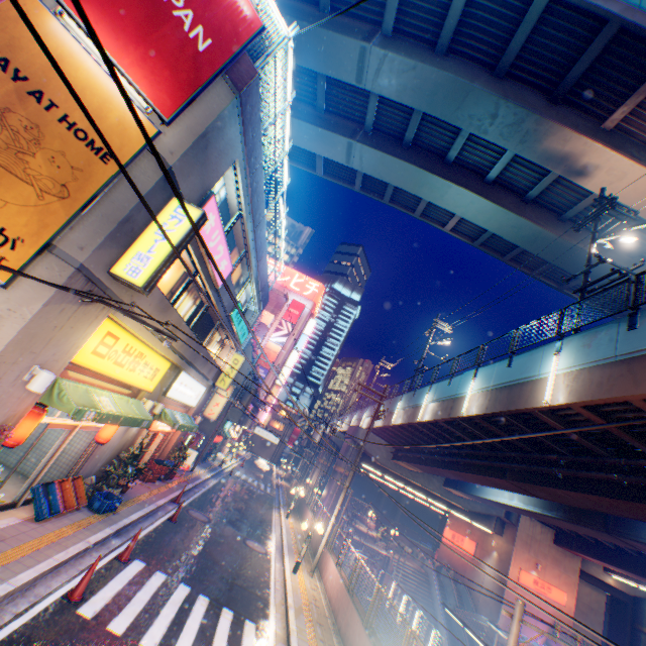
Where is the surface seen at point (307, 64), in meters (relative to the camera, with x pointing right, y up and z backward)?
(-0.89, 14.80, -18.47)

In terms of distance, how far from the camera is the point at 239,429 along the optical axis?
43906 mm

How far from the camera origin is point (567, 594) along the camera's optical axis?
28953 mm

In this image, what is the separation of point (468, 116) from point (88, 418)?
2095cm

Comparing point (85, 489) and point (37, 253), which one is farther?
point (85, 489)

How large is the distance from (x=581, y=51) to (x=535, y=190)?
695cm

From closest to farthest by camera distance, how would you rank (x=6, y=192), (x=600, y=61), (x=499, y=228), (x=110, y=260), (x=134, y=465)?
1. (x=6, y=192)
2. (x=110, y=260)
3. (x=134, y=465)
4. (x=600, y=61)
5. (x=499, y=228)

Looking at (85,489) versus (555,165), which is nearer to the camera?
(85,489)

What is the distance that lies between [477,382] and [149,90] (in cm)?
1591

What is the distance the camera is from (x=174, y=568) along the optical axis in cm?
1023

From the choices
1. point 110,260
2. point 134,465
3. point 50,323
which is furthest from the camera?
point 134,465

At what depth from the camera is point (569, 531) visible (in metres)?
28.6

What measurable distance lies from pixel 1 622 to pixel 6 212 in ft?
23.6

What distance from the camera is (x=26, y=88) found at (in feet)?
18.3

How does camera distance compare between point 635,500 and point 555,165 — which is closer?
point 635,500

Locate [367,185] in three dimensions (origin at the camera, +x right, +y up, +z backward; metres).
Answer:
(3.63, 11.14, -26.11)

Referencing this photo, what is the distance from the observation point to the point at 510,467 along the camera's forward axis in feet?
51.5

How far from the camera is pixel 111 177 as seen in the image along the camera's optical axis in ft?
21.5

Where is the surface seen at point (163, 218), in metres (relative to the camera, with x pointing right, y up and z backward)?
(-3.92, 2.56, -7.92)

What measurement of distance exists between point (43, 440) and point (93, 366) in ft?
16.7

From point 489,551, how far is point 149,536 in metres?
34.0

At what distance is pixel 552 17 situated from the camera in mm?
13984

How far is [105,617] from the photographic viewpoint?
7.00 m
